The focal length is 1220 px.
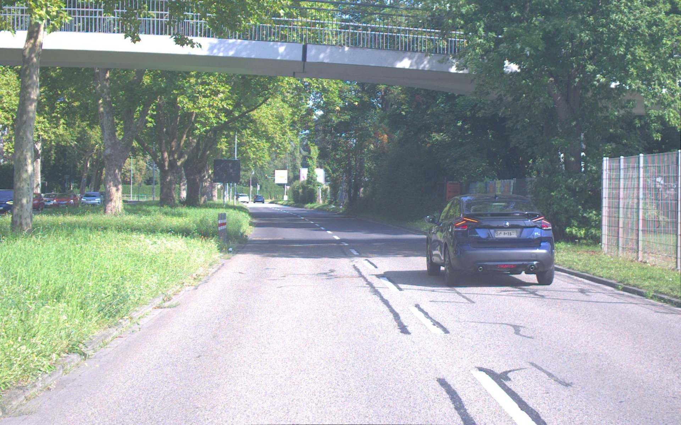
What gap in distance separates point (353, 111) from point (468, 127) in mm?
23259

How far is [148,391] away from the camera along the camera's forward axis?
31.3 feet

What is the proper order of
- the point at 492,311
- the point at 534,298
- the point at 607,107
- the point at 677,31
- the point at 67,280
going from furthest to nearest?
the point at 607,107 > the point at 677,31 > the point at 534,298 > the point at 492,311 > the point at 67,280

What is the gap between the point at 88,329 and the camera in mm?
11830

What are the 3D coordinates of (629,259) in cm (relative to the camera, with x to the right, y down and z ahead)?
(578, 102, 2417)

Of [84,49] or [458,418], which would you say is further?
[84,49]

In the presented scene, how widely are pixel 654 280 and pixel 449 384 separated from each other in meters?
10.4

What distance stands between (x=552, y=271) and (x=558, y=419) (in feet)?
36.6

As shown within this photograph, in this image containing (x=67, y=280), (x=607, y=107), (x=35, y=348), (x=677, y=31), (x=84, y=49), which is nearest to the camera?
(x=35, y=348)

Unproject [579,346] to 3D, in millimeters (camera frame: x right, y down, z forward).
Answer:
(2467, 1406, 12437)

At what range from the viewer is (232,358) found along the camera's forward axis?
1148cm

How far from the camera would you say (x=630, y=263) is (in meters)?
23.2

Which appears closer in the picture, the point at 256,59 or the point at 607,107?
the point at 607,107

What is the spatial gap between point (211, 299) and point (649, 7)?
13.3m

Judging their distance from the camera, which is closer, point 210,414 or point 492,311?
point 210,414

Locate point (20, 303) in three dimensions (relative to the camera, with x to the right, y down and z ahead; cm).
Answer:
(-315, 94, 1201)

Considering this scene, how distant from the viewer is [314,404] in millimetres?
9028

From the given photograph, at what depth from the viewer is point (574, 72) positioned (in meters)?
30.1

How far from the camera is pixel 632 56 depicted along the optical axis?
26235mm

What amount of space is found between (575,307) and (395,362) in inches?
236

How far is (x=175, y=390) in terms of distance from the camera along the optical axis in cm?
958

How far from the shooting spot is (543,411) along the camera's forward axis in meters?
8.52

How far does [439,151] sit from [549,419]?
46992 mm
